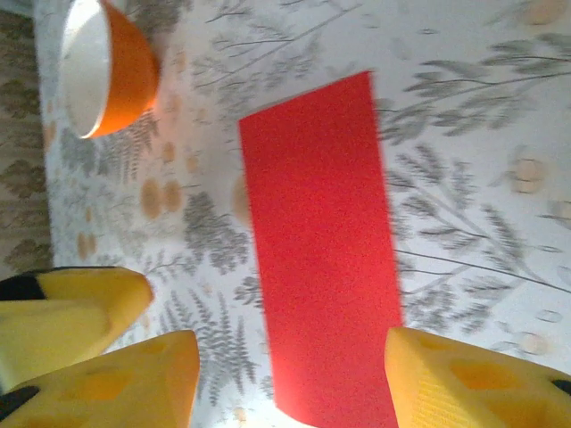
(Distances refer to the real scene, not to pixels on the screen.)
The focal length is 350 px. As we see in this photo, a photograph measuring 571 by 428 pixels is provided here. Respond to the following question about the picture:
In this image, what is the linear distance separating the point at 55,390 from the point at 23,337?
0.264 feet

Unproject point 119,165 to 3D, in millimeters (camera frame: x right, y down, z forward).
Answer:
(-187, -54, 385)

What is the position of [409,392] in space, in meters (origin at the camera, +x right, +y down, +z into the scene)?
(0.027, 0.040, 0.078)

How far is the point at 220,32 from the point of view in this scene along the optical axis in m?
0.257

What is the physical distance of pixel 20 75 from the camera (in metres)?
0.616

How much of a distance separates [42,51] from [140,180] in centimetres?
39.5

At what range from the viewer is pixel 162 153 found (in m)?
0.322

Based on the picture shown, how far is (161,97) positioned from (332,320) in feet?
0.816

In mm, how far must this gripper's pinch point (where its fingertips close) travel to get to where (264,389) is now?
179

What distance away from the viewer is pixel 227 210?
26.4cm

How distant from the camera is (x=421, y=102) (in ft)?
0.534

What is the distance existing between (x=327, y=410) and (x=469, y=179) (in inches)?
6.18

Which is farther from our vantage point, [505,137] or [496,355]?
[505,137]

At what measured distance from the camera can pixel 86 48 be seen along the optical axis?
330mm

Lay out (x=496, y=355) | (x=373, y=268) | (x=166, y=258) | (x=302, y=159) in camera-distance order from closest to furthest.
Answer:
(x=496, y=355), (x=373, y=268), (x=302, y=159), (x=166, y=258)

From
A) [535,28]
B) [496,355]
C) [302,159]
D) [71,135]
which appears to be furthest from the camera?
[71,135]

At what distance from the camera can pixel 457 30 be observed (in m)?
0.150

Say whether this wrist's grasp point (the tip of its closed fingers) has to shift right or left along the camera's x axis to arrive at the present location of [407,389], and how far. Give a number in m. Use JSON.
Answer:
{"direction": "right", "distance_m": 0.026}

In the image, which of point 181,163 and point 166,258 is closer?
point 181,163

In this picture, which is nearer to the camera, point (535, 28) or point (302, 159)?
point (535, 28)

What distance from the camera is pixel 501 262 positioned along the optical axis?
144mm

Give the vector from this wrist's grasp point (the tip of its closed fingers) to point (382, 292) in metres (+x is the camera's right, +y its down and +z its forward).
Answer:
(0.048, 0.005, 0.088)

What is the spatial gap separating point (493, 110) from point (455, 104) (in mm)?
16

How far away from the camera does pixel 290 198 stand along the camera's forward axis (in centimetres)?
22.0

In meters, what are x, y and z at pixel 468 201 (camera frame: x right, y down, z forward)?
(0.079, -0.005, 0.152)

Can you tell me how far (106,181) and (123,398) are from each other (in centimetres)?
40.5

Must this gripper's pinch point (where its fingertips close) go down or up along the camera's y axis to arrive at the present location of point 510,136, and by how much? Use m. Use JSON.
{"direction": "up", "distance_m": 0.067}
